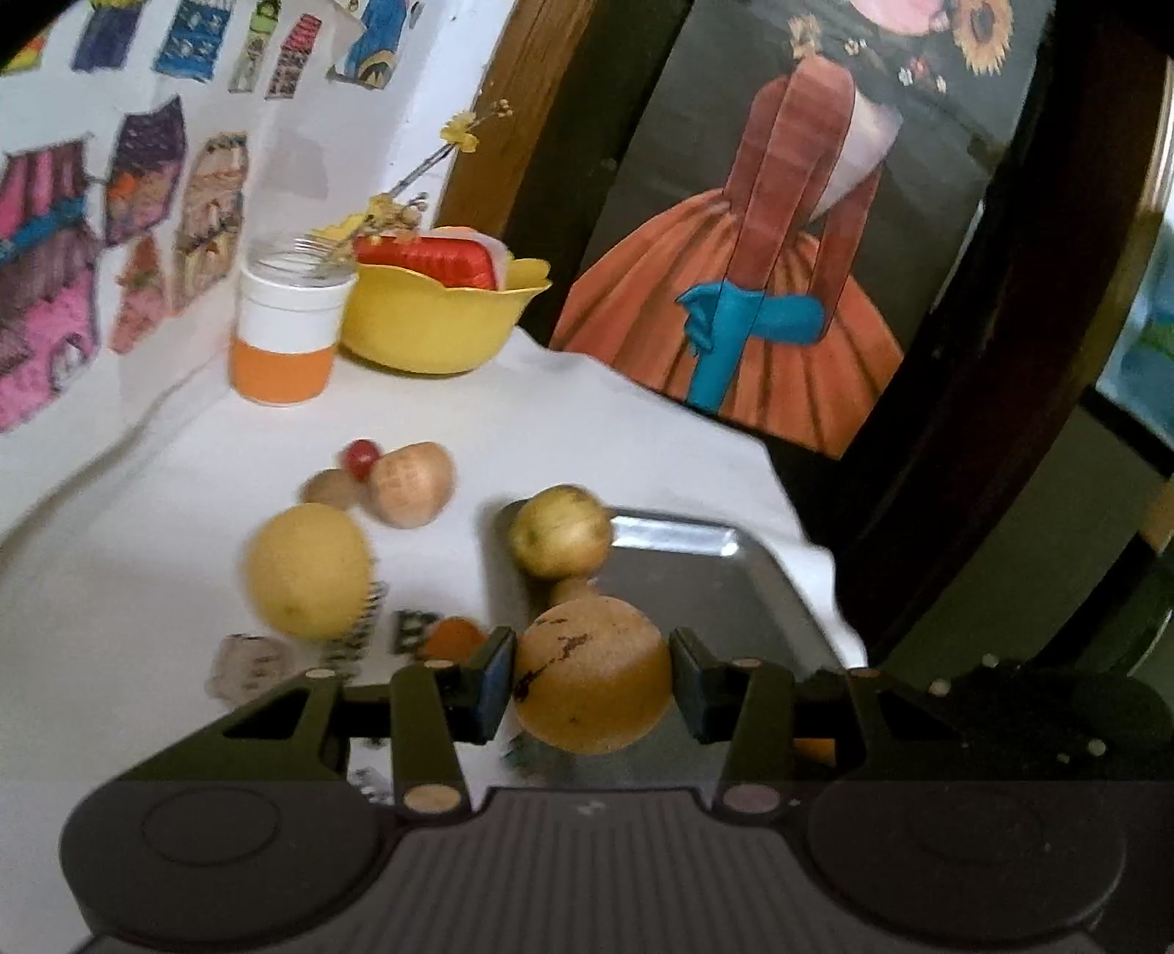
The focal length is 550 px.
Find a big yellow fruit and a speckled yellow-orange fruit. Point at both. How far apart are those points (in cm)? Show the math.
Big yellow fruit: pixel (307, 568), depth ≈ 18.6 cm
Speckled yellow-orange fruit: pixel (593, 667), depth ≈ 12.8 cm
Difference in the image plane ≈ 10.9 cm
Depth difference = 18.6 − 12.8 = 5.8 cm
Distance = √(difference in the image plane² + depth difference²) = √(10.9² + 5.8²) = 12.3 cm
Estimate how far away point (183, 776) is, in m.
0.052
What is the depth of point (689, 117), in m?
0.621
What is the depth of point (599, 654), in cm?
13.0
